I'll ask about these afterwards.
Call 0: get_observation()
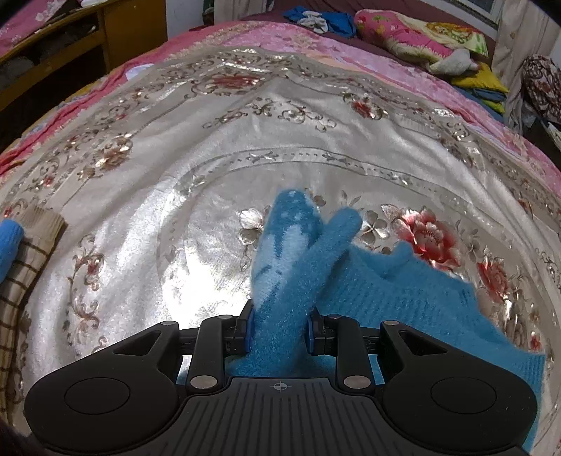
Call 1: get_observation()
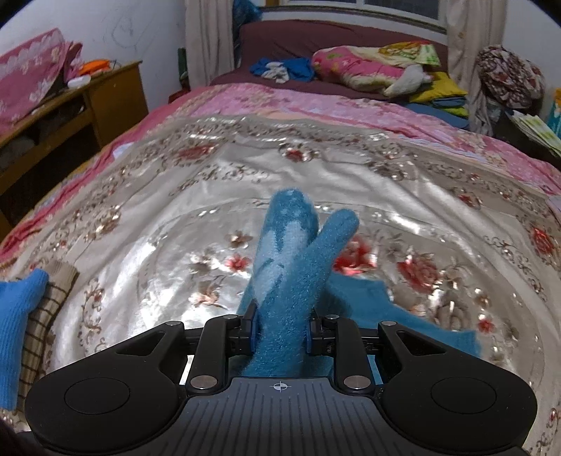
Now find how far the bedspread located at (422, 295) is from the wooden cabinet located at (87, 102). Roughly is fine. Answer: 1433 mm
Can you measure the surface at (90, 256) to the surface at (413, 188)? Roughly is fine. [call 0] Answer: 430 mm
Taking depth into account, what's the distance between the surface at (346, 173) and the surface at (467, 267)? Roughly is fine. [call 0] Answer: 213 mm
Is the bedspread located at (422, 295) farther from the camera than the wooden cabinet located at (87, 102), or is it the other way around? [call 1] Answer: The wooden cabinet
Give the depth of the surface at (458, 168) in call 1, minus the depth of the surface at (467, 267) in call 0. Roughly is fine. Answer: 289 mm
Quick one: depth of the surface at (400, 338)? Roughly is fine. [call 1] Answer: 73 mm
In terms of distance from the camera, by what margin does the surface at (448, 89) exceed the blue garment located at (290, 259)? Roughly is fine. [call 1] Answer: 1004 mm
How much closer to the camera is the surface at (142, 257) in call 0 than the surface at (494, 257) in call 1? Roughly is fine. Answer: 151 mm
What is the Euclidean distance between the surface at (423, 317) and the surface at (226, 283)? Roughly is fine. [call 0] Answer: 170 mm
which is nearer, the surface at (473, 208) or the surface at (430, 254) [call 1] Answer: The surface at (430, 254)
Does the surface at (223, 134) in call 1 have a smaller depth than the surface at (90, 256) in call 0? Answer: Nope
